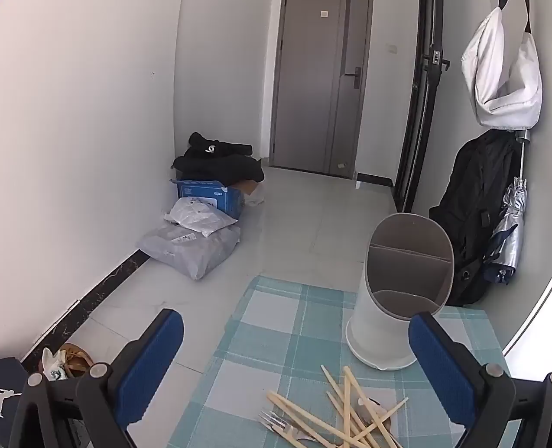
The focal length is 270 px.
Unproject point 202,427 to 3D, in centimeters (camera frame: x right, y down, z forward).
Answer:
(-8.4, 21.5, 21.6)

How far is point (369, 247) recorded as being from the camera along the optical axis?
0.993ft

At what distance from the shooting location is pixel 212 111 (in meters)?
1.614

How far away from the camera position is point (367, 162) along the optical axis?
8.023 ft

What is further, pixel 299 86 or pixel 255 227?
pixel 299 86

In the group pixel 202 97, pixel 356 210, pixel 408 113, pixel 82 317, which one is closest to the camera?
pixel 82 317

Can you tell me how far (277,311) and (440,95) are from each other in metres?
1.222

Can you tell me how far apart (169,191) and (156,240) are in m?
0.291

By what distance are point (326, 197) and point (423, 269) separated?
1806 mm

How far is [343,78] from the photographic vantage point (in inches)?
84.86

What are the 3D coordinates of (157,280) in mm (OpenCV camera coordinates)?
(-518, 238, 1059)

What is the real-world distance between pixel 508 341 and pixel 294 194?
71.55 inches

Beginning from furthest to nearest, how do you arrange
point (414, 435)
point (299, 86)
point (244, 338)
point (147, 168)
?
point (299, 86) → point (147, 168) → point (244, 338) → point (414, 435)

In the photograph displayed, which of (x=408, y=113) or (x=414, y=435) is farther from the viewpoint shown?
(x=408, y=113)

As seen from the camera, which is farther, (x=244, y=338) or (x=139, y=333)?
(x=139, y=333)

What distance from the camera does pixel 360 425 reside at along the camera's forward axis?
0.726 feet

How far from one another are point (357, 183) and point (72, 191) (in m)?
2.304

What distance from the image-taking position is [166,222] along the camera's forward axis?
129.2 cm

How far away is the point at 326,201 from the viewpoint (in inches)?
78.62

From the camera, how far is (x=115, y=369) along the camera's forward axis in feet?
0.205

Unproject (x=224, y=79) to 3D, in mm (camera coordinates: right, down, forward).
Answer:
(-368, -995, 1630)

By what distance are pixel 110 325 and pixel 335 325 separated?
33.93 inches

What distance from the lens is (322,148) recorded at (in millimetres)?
2527
